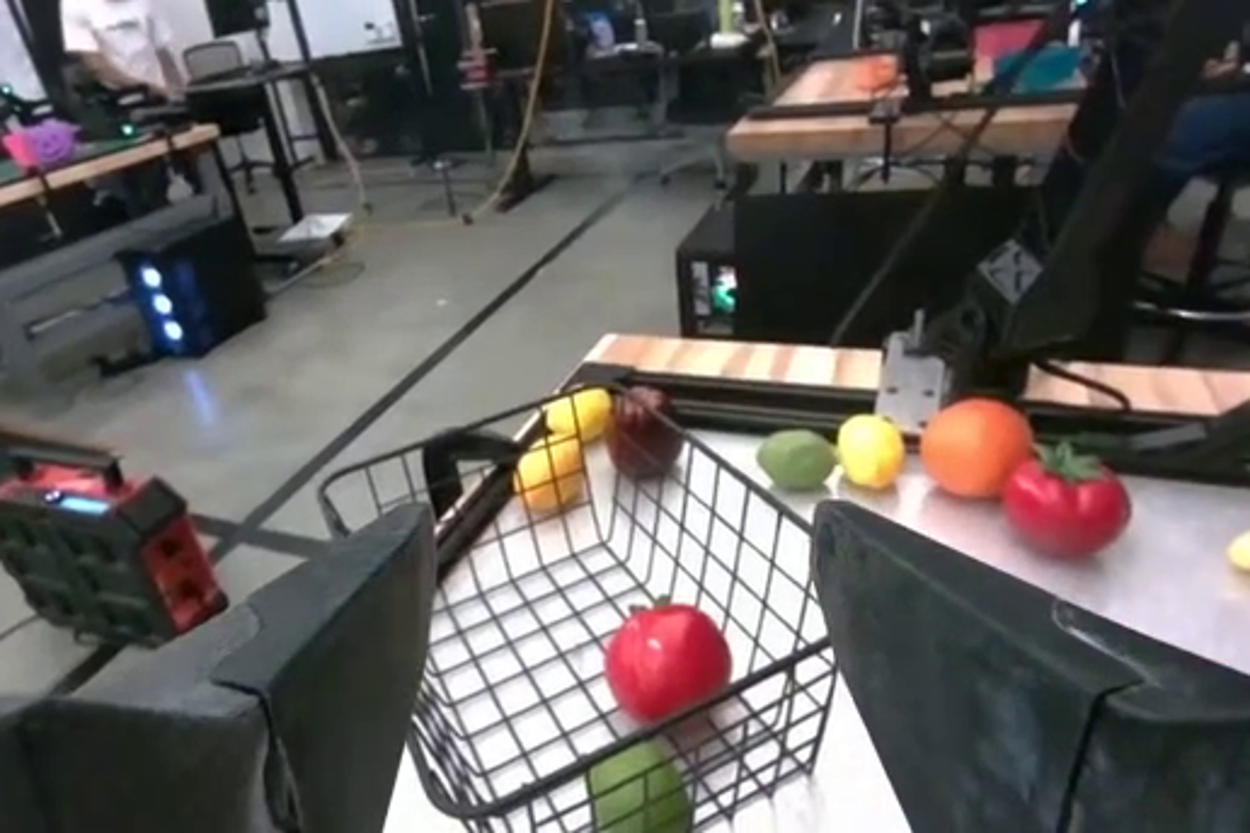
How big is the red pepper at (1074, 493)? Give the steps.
Actual size ~ 6.6 cm
Opposite edges: (1031, 543), (1100, 465)
Size in pixels = sqrt((1100 - 1031)**2 + (543 - 465)**2) = 104 px
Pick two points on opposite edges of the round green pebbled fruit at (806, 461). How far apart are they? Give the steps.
Actual size ~ 5.9 cm
Opposite edges: (759, 461), (836, 461)
Size in pixels = 836 - 759 = 77 px
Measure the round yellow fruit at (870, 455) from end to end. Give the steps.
Actual size ~ 5.7 cm
Opposite edges: (870, 415), (870, 487)
Size in pixels = 487 - 415 = 72 px
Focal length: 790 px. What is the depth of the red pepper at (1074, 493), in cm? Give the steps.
Distance = focal length * actual size / size in pixels = 790 * 6.6 / 104 = 50.1 cm
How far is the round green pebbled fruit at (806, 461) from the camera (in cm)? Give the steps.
Distance = focal length * actual size / size in pixels = 790 * 5.9 / 77 = 60.5 cm
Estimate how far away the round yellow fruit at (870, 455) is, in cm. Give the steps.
Distance = focal length * actual size / size in pixels = 790 * 5.7 / 72 = 62.5 cm
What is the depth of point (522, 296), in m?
3.566
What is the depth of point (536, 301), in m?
3.478
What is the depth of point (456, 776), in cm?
42.7
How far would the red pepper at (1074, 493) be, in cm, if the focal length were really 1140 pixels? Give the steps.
Distance = focal length * actual size / size in pixels = 1140 * 6.6 / 104 = 72.3 cm
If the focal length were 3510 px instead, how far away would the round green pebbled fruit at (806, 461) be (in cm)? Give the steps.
Distance = focal length * actual size / size in pixels = 3510 * 5.9 / 77 = 268.9 cm
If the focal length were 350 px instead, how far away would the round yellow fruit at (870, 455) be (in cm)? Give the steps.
Distance = focal length * actual size / size in pixels = 350 * 5.7 / 72 = 27.7 cm
